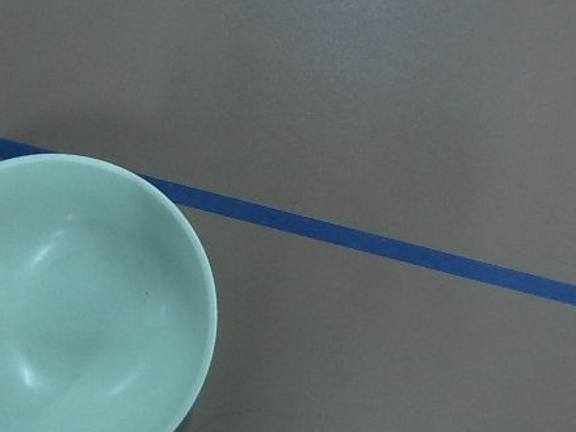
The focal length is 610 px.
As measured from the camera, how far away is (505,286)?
31.2 cm

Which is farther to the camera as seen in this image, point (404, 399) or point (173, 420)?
point (404, 399)

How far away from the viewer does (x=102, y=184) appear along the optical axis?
0.861ft

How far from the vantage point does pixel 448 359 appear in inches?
12.21

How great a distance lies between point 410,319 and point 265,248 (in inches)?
3.23

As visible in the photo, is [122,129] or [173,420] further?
[122,129]

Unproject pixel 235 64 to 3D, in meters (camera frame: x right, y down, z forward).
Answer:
(-0.027, -0.078, 0.310)

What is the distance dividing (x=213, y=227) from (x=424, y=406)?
14.0 centimetres

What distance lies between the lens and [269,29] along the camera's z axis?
31.1cm

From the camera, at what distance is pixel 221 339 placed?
30.7 centimetres

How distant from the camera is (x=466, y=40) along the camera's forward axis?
0.31 meters

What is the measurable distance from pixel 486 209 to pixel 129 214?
178mm

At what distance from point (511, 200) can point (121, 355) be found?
210 mm

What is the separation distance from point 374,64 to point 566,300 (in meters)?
0.16

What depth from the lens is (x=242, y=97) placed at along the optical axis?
1.016 feet

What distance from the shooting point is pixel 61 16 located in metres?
0.31

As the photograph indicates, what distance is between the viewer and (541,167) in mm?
314

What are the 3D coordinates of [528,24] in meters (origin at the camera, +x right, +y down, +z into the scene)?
(0.129, -0.103, 0.316)

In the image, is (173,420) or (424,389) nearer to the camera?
(173,420)

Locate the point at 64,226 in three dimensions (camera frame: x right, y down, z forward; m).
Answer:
(-0.104, 0.005, 0.286)

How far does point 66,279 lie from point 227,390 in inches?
3.75
